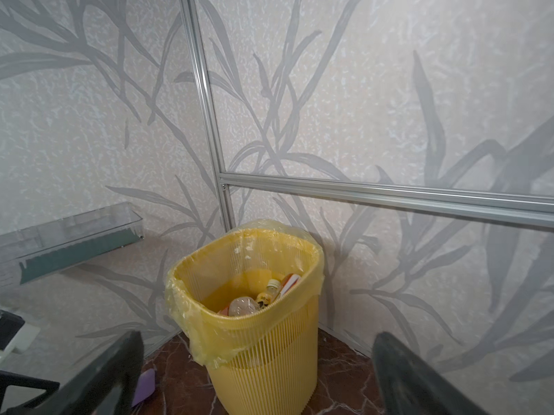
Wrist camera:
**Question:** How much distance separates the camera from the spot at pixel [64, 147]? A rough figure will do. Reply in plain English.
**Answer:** The camera sees the spot at pixel [64, 147] at a depth of 498 millimetres.

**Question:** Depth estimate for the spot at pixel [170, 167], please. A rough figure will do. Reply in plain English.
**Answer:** The spot at pixel [170, 167] has a depth from the camera of 688 millimetres.

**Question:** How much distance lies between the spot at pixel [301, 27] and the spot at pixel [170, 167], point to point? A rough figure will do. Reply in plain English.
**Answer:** The Euclidean distance from the spot at pixel [301, 27] to the spot at pixel [170, 167] measures 485 millimetres.

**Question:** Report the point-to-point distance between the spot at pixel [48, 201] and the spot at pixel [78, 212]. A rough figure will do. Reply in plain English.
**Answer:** The 3D distance between the spot at pixel [48, 201] and the spot at pixel [78, 212] comes to 62 millimetres.

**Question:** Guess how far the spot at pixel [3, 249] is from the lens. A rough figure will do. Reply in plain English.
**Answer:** In this image, the depth of the spot at pixel [3, 249] is roughly 440 millimetres.

